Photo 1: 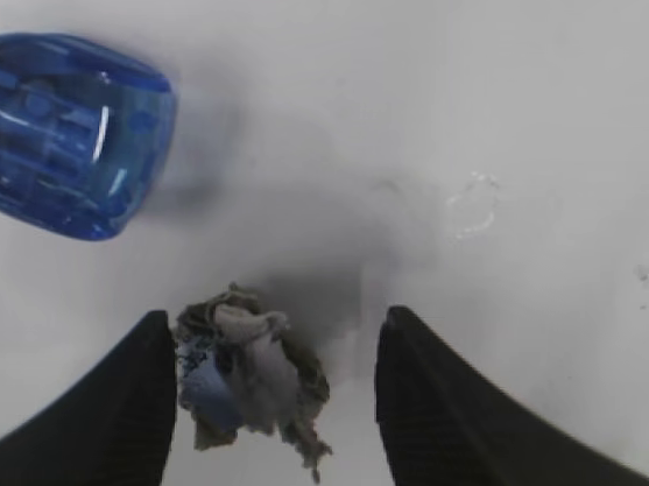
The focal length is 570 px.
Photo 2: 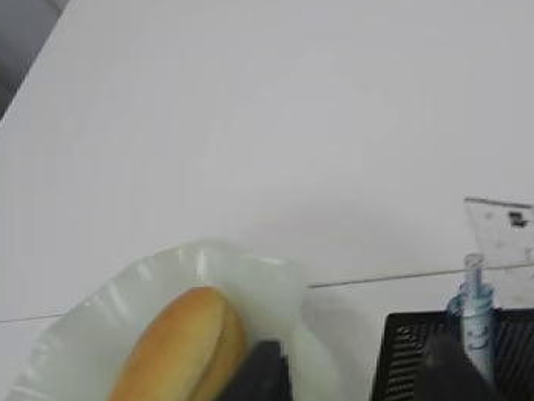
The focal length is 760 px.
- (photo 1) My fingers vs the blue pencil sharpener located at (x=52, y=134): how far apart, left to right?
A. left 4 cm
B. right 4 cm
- A.
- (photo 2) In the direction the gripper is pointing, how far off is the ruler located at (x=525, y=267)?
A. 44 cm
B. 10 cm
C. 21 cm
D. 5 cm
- B.
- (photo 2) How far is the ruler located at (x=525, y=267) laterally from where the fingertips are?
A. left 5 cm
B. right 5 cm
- B.
